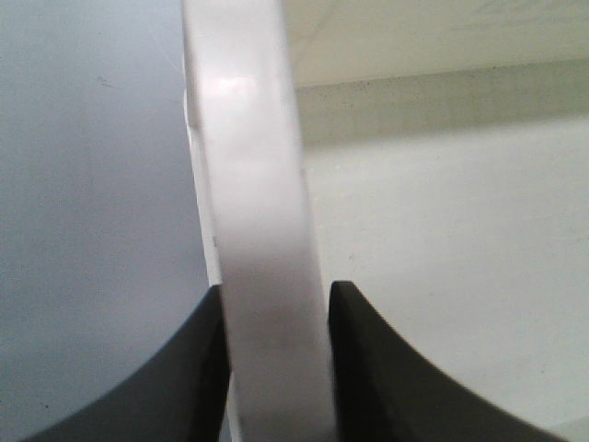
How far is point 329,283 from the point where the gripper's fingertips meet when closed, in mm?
171

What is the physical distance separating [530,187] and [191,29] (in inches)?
12.19

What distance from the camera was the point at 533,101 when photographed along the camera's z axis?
0.332 m

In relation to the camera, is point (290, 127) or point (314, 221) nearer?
point (290, 127)

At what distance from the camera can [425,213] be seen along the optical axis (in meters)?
0.306

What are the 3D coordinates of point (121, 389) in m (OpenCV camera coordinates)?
(-0.025, 0.029, 0.071)

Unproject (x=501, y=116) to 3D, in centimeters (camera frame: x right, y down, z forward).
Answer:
(15.4, -5.9, 32.6)

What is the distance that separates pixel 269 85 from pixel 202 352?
0.050 meters

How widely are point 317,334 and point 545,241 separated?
29.8cm

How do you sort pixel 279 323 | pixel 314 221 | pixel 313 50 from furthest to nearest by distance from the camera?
1. pixel 314 221
2. pixel 313 50
3. pixel 279 323

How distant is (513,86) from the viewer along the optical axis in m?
0.330

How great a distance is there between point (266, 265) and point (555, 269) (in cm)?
31.0

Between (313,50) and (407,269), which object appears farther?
(407,269)

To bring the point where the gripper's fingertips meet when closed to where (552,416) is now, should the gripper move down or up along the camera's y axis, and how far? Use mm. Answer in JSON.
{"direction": "down", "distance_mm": 116}

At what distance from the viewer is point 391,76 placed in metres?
0.308

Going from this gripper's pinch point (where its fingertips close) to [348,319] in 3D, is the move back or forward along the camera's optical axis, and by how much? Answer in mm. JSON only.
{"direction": "back", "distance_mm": 23}

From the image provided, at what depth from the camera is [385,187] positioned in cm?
30.4

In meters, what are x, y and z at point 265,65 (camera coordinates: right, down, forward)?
(-0.003, -0.024, 0.082)

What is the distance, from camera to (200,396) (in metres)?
0.074

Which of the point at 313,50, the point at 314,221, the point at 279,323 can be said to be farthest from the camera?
the point at 314,221

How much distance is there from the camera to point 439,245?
305 mm

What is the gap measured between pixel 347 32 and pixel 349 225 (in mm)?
129

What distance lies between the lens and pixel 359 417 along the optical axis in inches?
3.43

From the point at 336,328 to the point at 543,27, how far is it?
0.241 metres

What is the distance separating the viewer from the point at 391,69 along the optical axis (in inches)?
11.50

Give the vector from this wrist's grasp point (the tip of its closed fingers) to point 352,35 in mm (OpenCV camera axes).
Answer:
(32, -107, 94)

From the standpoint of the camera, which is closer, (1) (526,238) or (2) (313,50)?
(2) (313,50)
